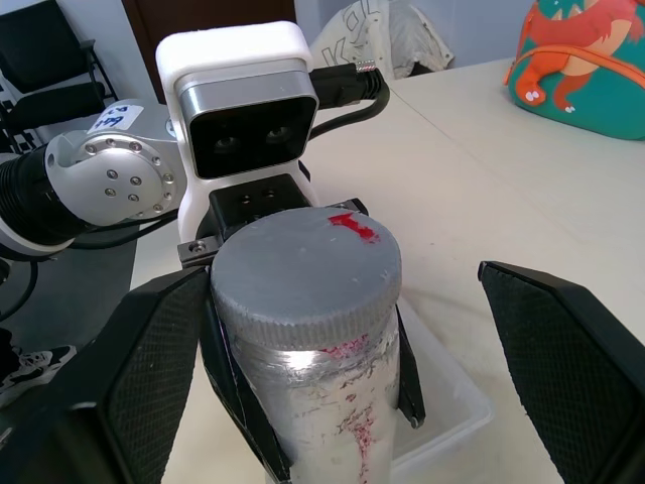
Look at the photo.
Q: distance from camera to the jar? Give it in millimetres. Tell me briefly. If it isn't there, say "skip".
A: Around 97 mm.
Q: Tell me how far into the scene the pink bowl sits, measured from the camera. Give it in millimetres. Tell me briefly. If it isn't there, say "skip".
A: skip
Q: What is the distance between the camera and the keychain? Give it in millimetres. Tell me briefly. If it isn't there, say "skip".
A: skip
